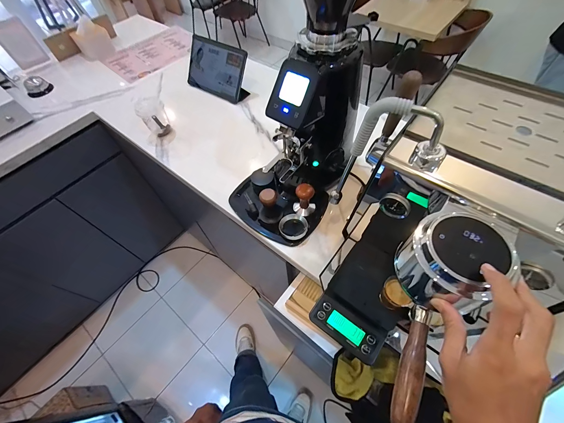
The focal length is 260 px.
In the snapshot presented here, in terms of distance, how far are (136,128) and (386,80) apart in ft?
5.926

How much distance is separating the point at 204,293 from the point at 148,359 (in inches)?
16.50

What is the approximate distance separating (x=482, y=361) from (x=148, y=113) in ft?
3.046

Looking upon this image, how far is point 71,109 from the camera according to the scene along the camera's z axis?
3.078ft

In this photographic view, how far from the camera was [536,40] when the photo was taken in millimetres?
1602

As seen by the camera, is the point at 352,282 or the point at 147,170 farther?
the point at 147,170

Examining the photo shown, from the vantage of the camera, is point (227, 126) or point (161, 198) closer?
point (227, 126)

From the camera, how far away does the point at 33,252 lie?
1.022 meters

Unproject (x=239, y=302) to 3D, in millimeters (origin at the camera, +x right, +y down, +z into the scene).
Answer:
(-245, 518, 1453)

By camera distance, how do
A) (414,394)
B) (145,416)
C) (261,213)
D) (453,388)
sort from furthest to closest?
(145,416) > (261,213) > (414,394) > (453,388)

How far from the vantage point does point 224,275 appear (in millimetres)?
1538

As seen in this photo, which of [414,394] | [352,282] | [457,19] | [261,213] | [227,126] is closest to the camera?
[414,394]

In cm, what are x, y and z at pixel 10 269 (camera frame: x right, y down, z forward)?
(-103.9, 22.3, 97.5)

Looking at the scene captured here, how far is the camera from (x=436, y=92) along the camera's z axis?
0.419 metres

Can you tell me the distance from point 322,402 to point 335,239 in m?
1.004

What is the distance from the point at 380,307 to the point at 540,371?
24.5cm

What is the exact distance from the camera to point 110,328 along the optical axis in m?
1.390

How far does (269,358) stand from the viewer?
4.319ft

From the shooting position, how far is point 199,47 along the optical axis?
912 millimetres

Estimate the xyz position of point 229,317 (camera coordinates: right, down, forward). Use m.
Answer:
(-0.290, 0.589, 1.413)

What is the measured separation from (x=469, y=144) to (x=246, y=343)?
129.5cm

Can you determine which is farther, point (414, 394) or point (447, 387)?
point (414, 394)

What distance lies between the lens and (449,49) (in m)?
1.576
